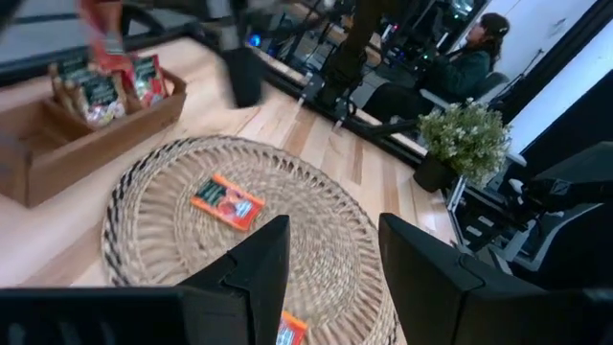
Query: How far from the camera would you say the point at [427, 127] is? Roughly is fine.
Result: Depth: 66 centimeters.
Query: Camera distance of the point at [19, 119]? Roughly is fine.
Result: It's about 30 centimeters away.
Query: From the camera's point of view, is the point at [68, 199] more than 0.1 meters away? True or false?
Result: True.
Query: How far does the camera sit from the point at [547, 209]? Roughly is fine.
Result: Depth: 75 centimeters.
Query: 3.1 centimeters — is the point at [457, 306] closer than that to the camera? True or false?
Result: False.
